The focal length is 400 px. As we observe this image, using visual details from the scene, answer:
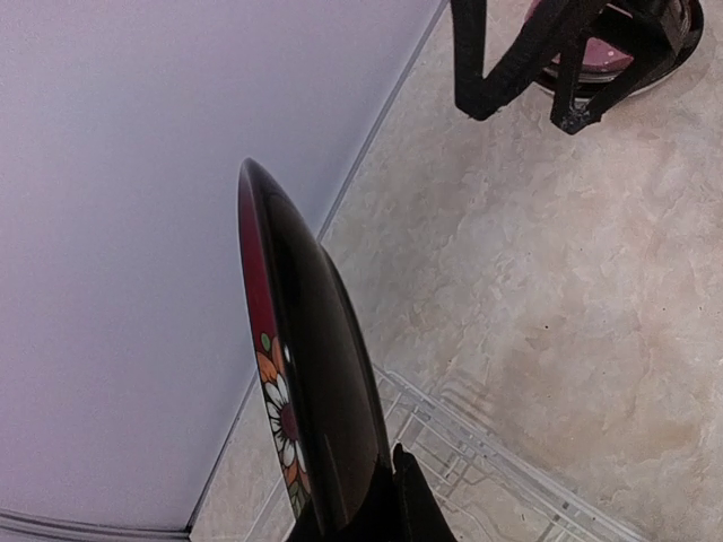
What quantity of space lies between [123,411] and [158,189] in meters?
0.322

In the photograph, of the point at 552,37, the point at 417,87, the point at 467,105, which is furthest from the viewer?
the point at 417,87

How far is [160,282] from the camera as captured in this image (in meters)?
0.483

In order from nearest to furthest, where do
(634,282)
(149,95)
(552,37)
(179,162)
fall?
(552,37) < (634,282) < (149,95) < (179,162)

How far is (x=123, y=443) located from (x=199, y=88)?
1.701 feet

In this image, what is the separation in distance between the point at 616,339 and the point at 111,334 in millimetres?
563

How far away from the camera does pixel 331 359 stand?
0.079 m

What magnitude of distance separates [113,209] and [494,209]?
17.31 inches

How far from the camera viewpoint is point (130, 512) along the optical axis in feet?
1.699

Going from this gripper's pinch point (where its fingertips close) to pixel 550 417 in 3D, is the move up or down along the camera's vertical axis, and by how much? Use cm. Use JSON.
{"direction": "down", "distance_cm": 6.5}

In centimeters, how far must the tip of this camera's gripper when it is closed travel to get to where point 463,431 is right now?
26.6

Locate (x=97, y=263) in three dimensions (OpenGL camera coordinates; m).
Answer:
(-0.329, 0.010, -0.421)

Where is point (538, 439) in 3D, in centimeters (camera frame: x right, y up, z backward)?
(14.1, -13.5, -28.1)

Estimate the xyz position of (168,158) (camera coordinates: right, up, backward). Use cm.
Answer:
(-24.3, 14.2, -44.7)

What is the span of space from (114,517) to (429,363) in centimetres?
60.7

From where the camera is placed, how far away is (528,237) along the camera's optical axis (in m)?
0.352

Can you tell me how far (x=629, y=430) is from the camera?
0.763ft

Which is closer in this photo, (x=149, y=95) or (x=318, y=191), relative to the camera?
(x=149, y=95)

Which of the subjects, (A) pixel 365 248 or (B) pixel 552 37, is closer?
(B) pixel 552 37

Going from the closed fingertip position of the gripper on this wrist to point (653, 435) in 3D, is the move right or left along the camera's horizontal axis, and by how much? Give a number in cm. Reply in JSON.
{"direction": "right", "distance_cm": 20.9}

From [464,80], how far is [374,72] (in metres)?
0.523

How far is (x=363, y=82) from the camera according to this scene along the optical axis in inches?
23.23

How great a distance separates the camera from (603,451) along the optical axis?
0.240 meters

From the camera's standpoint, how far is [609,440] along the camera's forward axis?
0.789ft

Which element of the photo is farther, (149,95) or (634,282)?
(149,95)

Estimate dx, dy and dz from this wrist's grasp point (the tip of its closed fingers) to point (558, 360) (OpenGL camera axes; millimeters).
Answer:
(158, -22, -200)

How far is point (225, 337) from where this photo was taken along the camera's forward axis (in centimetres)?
56.6
